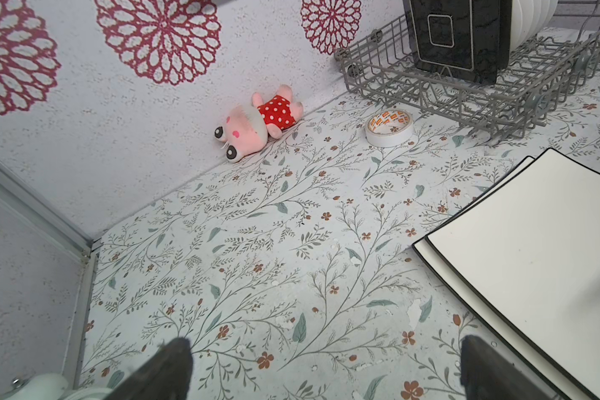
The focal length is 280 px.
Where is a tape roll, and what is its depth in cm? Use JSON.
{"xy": [388, 129], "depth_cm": 55.9}
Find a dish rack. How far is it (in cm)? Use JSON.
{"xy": [481, 104], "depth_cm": 54.8}
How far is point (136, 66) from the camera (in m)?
0.556
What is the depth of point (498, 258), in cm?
32.4
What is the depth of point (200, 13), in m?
0.569
